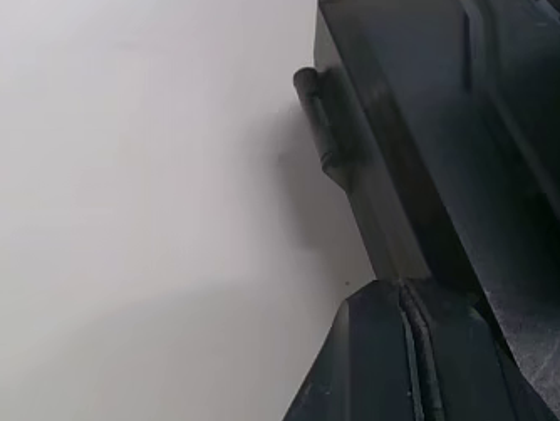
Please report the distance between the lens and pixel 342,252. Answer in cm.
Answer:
Pixel 342,252 sits about 13.1 centimetres away.
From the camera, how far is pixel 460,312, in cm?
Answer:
It's roughly 7.6 centimetres from the lens.
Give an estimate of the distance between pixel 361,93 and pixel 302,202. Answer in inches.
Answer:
That's roughly 1.1 inches.
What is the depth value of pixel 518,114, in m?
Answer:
It's 0.118 metres away.
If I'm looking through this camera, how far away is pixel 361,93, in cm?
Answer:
Looks like 12.1 centimetres.
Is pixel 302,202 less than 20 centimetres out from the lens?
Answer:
yes
